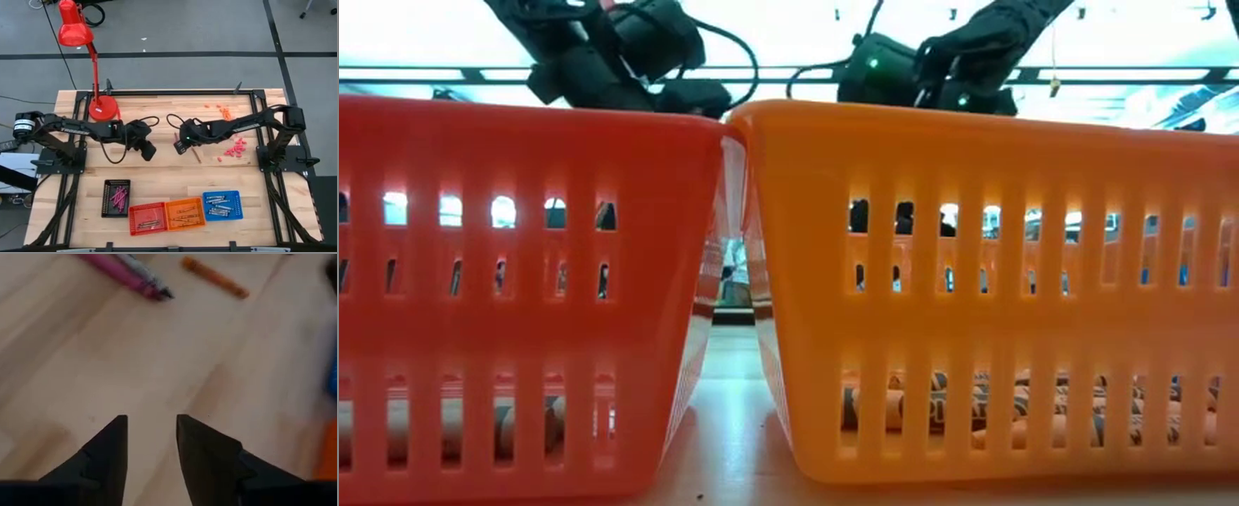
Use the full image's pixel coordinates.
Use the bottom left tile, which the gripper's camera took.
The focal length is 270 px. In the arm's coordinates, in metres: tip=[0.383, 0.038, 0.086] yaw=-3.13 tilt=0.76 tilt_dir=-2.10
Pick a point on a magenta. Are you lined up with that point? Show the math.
Magenta: at (109, 266)
Spot straight below the gripper: (91, 441)
Gap right in the image: about 0.005 m
Gap up in the image: about 0.138 m
Image right, in the arm's axes = (cos(yaw), sin(yaw)) = (cos(-3.13), sin(-3.13)) = (-1.000, -0.012)
Image up, in the arm's axes = (-sin(yaw), cos(yaw)) = (0.012, -1.000)
Move = gap right * image right + gap up * image up = 0.005 * (-1.000, -0.012) + 0.138 * (0.012, -1.000) = (-0.003, -0.138) m
Goal = tip + move = (0.383, 0.038) + (-0.003, -0.138) = (0.380, -0.100) m
Length of the move = sqrt((-0.003)^2 + (-0.138)^2) = 0.138 m
Lined up (within 0.02 m)? 0.138 >= 0.02, so no
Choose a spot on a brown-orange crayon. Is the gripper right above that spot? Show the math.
Brown-orange crayon: at (215, 278)
Spot straight below the gripper: (91, 441)
Gap right in the image: about 0.120 m
Gap up in the image: about 0.165 m
Image right, in the arm's axes = (cos(yaw), sin(yaw)) = (cos(-3.13), sin(-3.13)) = (-1.000, -0.012)
Image up, in the arm's axes = (-sin(yaw), cos(yaw)) = (0.012, -1.000)
Move = gap right * image right + gap up * image up = 0.120 * (-1.000, -0.012) + 0.165 * (0.012, -1.000) = (-0.118, -0.166) m
Goal = tip + move = (0.383, 0.038) + (-0.118, -0.166) = (0.265, -0.128) m
Length of the move = sqrt((-0.118)^2 + (-0.166)^2) = 0.204 m
Lined up (within 0.02 m)? 0.204 >= 0.02, so no
